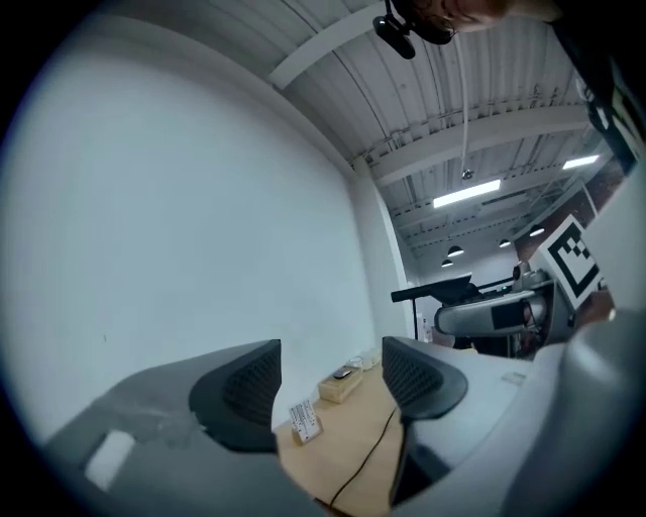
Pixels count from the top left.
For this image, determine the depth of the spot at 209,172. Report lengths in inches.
approximately 17.0 in
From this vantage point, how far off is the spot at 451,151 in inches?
approximately 49.2 in
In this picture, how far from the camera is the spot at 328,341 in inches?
approximately 28.5 in
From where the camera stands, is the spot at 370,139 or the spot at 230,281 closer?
the spot at 230,281
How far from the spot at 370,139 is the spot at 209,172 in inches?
approximately 73.5 in
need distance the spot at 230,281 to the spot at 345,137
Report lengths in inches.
approximately 76.0 in
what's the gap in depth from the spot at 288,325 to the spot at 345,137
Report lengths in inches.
approximately 36.5 in
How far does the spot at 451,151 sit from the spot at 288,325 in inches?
approximately 91.5 in
